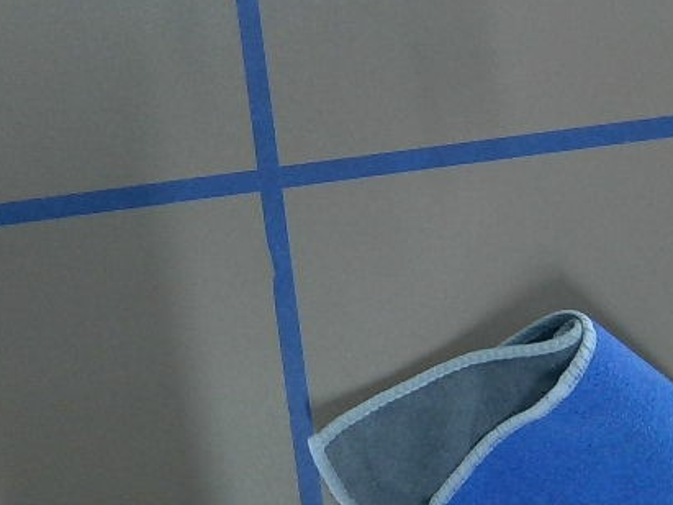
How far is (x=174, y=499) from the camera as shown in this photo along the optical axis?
35.4 cm

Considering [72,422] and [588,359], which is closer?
[588,359]

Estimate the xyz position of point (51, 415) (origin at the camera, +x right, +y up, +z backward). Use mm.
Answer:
(-129, -74, -349)

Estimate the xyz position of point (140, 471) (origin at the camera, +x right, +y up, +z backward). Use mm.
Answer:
(-90, -100, -352)

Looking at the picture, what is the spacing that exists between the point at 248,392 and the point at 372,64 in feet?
0.528

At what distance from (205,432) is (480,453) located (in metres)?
0.126

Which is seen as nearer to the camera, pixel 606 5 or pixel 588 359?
pixel 588 359

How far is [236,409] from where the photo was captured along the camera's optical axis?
1.157 feet

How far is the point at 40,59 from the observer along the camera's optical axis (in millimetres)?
338

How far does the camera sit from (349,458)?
1.144ft

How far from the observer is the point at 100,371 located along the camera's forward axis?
1.144ft

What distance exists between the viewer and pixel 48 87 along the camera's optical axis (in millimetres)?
339

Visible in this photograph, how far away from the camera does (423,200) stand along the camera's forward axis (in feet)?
1.145

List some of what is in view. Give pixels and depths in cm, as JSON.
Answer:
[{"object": "grey underside", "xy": [426, 436], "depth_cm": 35.1}]

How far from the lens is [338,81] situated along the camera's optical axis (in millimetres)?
343

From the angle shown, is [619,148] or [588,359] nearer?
[588,359]

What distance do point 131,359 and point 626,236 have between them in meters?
0.236

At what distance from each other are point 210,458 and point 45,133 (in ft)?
0.543
